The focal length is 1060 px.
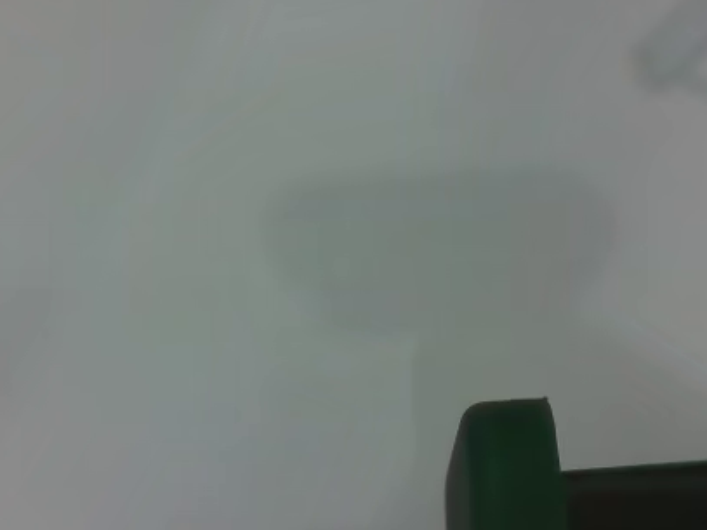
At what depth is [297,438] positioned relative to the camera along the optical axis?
0.316 m

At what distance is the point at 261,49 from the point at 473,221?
111 mm

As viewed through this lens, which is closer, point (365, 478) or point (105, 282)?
point (365, 478)

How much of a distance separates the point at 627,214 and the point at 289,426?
11.7 cm

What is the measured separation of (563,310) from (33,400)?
17.6 centimetres

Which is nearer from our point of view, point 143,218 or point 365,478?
point 365,478

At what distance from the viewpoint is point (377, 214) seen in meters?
0.340

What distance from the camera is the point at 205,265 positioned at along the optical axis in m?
0.353

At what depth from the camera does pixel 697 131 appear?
319 millimetres

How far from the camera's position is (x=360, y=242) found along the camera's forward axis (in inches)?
13.31

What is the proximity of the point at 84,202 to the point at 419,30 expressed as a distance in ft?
0.440

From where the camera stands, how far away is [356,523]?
30.0 cm

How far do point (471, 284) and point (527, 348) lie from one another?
0.027m

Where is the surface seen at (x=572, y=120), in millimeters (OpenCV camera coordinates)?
(67, -44, 333)

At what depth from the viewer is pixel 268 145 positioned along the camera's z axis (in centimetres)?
36.6

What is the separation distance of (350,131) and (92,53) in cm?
12.1

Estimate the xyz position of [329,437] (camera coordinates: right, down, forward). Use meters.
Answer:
(-0.007, 0.051, 0.313)

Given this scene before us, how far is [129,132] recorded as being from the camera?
38.8cm

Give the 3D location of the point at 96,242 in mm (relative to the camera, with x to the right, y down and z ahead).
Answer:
(-91, -8, 371)

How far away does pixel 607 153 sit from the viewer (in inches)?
12.77
